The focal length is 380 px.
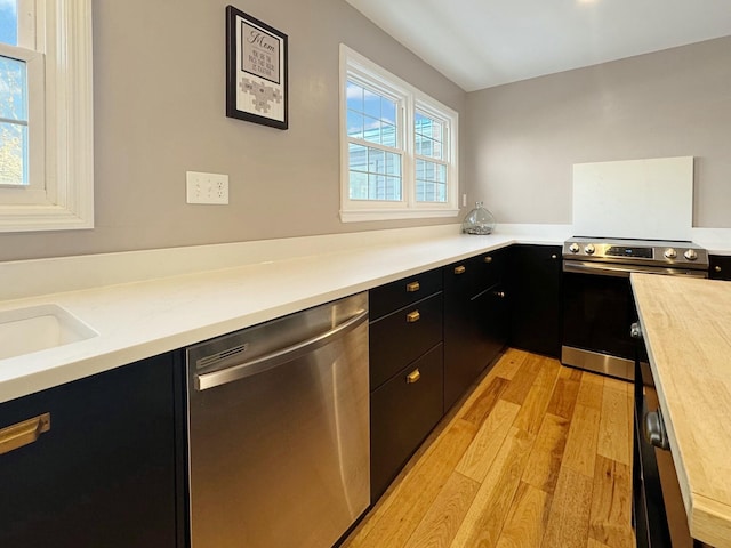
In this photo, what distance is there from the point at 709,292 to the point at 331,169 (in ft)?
5.53

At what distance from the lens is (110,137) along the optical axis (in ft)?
4.05

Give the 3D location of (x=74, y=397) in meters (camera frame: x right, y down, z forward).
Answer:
(-0.49, 0.21, 0.65)

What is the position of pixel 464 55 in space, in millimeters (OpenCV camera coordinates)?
(757, -1675, 2920)

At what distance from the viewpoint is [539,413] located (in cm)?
213

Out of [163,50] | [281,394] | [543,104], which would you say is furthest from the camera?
[543,104]

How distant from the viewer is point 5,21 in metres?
1.06

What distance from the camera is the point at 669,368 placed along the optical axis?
0.60 m

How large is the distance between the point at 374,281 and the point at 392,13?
1.87 meters

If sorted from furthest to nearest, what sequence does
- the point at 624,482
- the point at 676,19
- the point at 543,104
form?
the point at 543,104 > the point at 676,19 > the point at 624,482

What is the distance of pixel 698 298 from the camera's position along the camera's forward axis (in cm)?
103

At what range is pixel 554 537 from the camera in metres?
1.33

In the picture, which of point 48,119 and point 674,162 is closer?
point 48,119

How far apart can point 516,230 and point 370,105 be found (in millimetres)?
1857

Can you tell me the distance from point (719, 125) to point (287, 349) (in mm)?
3411

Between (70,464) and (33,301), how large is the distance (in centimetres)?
60

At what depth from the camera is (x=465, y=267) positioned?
2.14 metres

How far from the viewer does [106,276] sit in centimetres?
123

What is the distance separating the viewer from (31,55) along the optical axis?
1.09m

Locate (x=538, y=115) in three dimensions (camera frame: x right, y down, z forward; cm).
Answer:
(153, -140, 338)

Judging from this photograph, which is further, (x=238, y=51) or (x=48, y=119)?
(x=238, y=51)

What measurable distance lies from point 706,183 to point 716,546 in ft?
11.0
